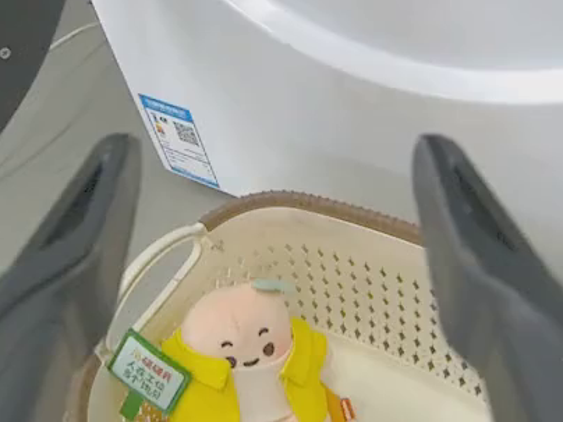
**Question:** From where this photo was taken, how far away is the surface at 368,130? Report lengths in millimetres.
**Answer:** Approximately 491 millimetres.

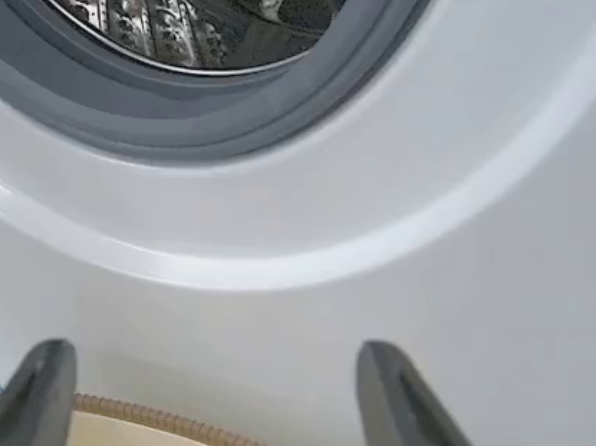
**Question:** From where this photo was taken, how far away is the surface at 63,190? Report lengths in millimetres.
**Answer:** Approximately 456 millimetres.

